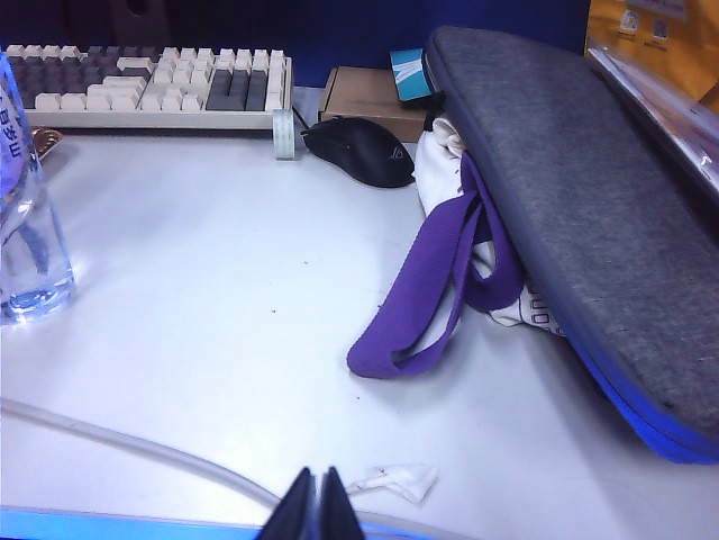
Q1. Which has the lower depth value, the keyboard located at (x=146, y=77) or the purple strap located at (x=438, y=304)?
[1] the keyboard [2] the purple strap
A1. 2

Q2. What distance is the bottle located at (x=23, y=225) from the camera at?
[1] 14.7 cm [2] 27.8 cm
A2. 2

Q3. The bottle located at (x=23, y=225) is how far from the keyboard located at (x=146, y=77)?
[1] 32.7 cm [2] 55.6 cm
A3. 1

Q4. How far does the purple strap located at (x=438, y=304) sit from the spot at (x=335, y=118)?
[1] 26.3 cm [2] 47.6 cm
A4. 1

